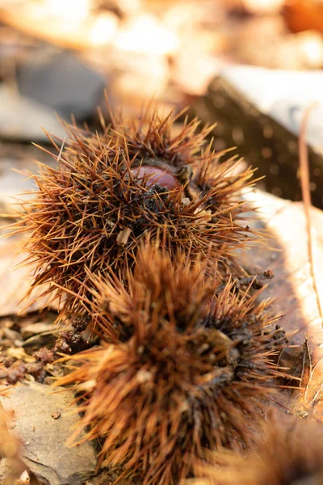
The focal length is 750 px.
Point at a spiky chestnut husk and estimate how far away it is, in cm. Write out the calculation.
Position in the image: (129, 202)
Endpoints: (18, 229), (250, 170)
Size in the image = sqrt((250 - 18)^2 + (229 - 170)^2) = 239 px
True size: about 7.0 cm
Distance = focal length * true size / size in the image = 750 * 7.0 / 239 = 22.0 cm
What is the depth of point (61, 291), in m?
0.221
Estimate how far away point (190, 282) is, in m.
0.188
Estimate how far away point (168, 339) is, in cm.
17.9
